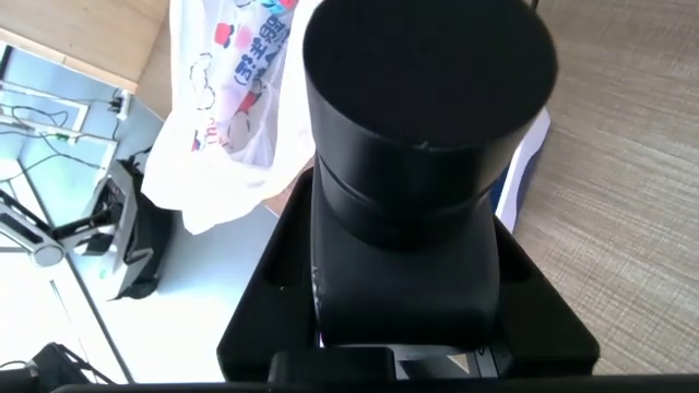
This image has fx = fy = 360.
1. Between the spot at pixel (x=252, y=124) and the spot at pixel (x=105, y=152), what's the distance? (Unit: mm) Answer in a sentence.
Measured point to point, the spot at pixel (x=252, y=124) and the spot at pixel (x=105, y=152) are 2043 millimeters apart.
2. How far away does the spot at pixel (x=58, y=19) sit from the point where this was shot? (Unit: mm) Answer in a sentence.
The range from the camera to the spot at pixel (x=58, y=19) is 551 millimeters.
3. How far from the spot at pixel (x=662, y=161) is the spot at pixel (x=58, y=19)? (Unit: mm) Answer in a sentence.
Taking depth into account, the spot at pixel (x=58, y=19) and the spot at pixel (x=662, y=161) are 767 millimeters apart.
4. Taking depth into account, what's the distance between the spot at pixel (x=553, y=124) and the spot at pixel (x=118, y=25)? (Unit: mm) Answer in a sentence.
The spot at pixel (x=118, y=25) lies at a distance from the spot at pixel (x=553, y=124) of about 682 millimeters.
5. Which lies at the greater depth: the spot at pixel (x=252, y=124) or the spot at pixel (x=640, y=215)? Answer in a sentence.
Between the spot at pixel (x=252, y=124) and the spot at pixel (x=640, y=215), the more distant from the lens is the spot at pixel (x=252, y=124).
